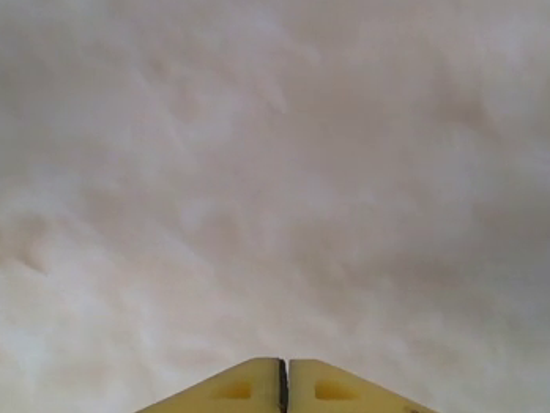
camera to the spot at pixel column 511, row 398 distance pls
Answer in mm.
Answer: About 219 millimetres.
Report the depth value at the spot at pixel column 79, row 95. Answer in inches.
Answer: 12.5 inches or so.
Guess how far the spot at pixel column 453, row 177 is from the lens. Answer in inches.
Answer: Its depth is about 9.8 inches.
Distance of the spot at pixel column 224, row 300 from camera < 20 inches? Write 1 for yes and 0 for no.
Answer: 1
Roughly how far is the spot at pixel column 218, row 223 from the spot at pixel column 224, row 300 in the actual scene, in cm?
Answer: Around 3.4 centimetres.
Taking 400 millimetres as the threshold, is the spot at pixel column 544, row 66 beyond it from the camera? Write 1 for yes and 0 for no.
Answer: 0
